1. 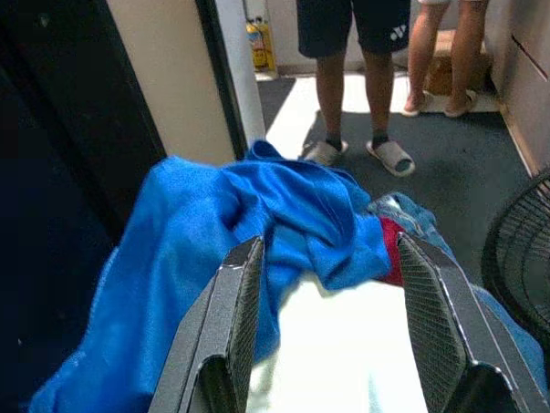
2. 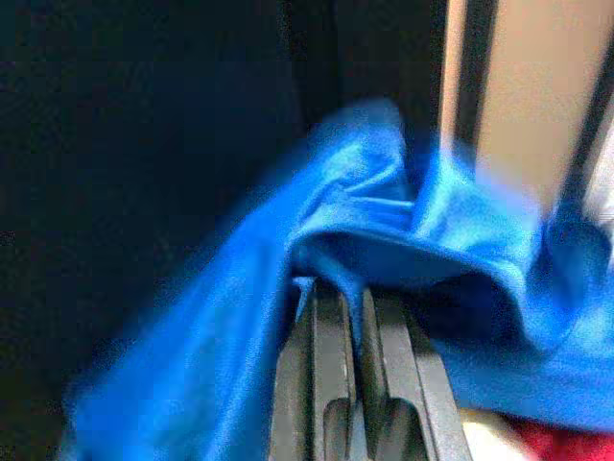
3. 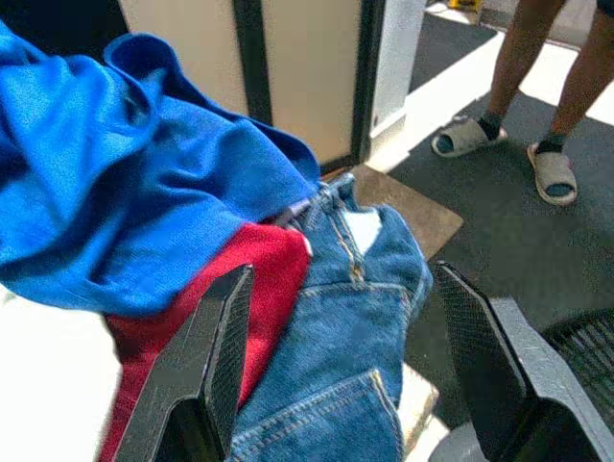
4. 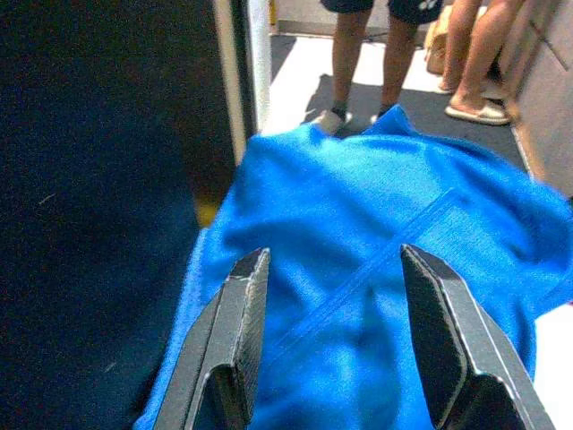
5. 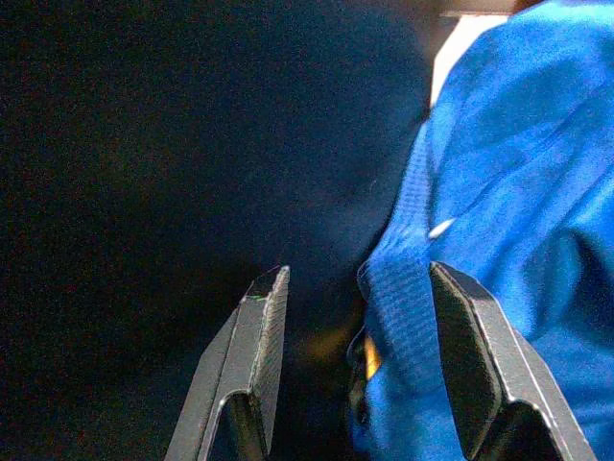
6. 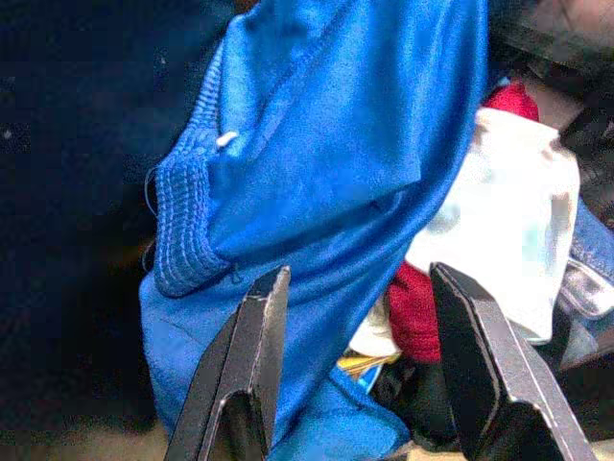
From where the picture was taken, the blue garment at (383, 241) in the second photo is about 8.4 cm away.
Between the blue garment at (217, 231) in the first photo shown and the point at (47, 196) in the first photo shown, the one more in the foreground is the blue garment at (217, 231) in the first photo shown.
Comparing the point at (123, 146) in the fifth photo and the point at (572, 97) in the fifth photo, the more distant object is the point at (572, 97) in the fifth photo.
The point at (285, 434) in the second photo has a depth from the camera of 6.0 cm.
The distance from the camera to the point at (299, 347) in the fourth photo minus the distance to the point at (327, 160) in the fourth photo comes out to -2.9 cm.
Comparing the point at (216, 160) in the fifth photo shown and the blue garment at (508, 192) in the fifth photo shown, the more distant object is the blue garment at (508, 192) in the fifth photo shown.
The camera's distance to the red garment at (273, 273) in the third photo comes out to 18.2 cm.
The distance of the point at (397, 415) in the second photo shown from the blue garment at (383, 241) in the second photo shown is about 3.5 cm.
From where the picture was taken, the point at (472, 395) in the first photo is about 6.8 cm away.
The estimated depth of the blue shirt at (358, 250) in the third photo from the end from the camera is 14.1 cm.
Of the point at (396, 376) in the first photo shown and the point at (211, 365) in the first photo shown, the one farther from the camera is the point at (396, 376) in the first photo shown.
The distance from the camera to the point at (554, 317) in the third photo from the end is 17.0 cm.
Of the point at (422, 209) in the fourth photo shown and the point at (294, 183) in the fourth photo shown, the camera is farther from the point at (294, 183) in the fourth photo shown.
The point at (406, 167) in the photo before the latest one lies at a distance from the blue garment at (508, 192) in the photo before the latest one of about 7.3 cm.
